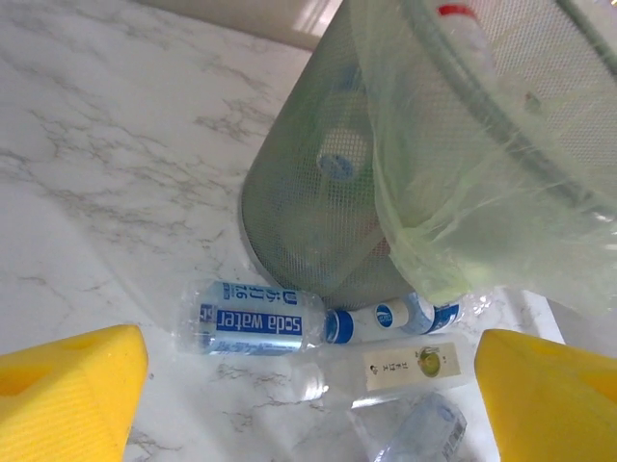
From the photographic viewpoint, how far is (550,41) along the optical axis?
32.9 centimetres

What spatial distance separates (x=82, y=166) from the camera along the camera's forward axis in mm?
348

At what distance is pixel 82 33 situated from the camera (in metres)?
0.404

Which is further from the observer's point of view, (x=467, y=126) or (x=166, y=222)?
(x=166, y=222)

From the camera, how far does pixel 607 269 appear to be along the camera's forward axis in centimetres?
17.9

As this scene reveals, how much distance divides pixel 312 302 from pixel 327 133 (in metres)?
0.160

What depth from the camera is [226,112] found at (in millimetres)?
456

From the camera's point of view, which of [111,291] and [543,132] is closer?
[543,132]

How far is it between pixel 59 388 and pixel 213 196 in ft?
1.137

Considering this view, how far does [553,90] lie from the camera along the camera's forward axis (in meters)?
0.334

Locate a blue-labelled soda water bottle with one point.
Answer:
(246, 320)

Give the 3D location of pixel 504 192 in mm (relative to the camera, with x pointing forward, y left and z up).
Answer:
(160, -84, 16)

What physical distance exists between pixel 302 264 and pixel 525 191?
20.7 cm

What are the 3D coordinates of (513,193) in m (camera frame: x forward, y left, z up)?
(0.159, -0.088, 0.015)

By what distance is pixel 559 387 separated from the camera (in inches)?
2.55

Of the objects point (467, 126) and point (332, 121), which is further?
point (332, 121)

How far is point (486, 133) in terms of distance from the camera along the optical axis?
6.19 inches

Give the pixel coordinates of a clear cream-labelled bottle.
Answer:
(406, 368)

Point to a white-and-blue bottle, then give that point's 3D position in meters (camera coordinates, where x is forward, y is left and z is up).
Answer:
[395,316], at (0.398, -0.094, -0.092)

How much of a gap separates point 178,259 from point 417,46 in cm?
27.8
